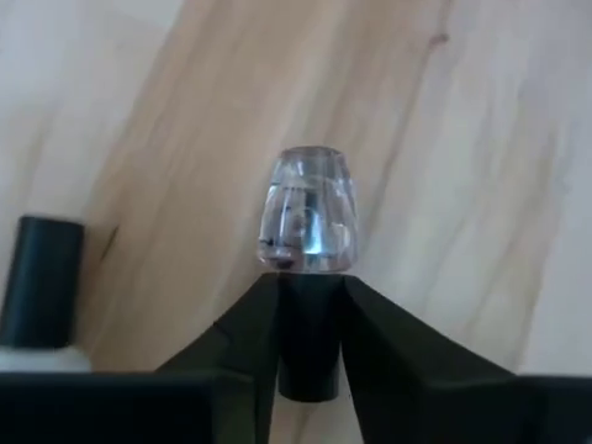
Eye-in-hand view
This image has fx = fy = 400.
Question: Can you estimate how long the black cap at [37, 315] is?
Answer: 29 millimeters, roughly.

